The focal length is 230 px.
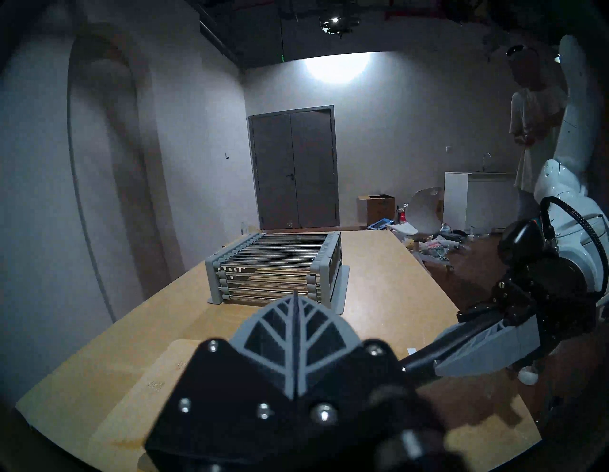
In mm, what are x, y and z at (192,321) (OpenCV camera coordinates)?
(-185, 150, 383)

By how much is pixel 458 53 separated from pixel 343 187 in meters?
3.242

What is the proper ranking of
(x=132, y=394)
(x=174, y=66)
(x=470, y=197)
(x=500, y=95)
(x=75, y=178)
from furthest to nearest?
(x=500, y=95), (x=470, y=197), (x=174, y=66), (x=75, y=178), (x=132, y=394)

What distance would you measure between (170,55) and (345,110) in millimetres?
2933

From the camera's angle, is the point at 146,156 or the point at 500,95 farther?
the point at 500,95

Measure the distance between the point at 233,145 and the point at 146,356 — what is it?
12.367ft

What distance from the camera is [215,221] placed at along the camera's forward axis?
255.5cm

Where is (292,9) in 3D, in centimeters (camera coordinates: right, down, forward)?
(-12.2, -382.5, 330.4)

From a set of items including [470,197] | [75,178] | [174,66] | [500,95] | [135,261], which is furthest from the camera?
[500,95]

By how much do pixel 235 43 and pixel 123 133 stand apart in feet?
9.784

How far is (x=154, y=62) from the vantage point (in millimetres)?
1587

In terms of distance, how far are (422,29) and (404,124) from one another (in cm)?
182.7

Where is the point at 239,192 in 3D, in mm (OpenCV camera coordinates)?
(-978, -693, 3745)

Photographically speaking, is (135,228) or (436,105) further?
(436,105)

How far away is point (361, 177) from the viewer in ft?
13.471

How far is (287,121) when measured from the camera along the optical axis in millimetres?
4042

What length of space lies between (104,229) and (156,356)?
1587mm

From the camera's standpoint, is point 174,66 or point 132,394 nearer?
point 132,394

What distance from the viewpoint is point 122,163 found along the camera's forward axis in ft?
5.135

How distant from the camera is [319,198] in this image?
14.020 ft

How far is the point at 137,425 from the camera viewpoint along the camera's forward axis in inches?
6.81

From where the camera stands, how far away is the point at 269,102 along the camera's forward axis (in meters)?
4.056

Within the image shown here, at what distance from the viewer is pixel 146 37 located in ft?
4.781
